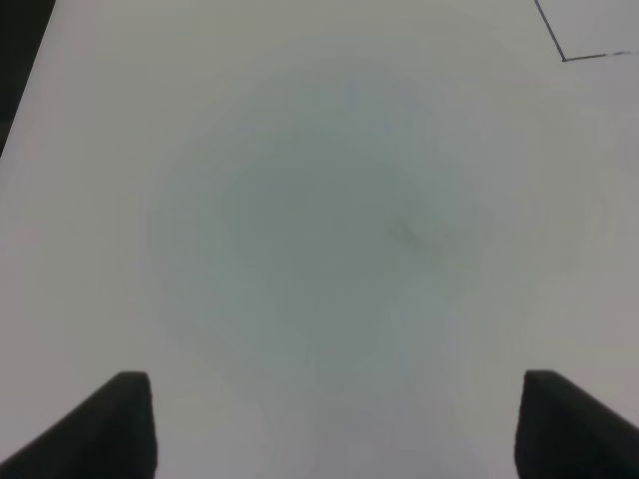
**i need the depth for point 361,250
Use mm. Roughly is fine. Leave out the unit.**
422

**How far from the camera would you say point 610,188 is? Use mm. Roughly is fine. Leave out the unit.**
436

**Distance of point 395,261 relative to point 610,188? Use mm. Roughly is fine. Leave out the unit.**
165

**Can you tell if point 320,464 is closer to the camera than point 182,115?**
yes

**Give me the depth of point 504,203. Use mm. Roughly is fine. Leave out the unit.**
435

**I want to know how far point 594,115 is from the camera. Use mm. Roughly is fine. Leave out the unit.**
471

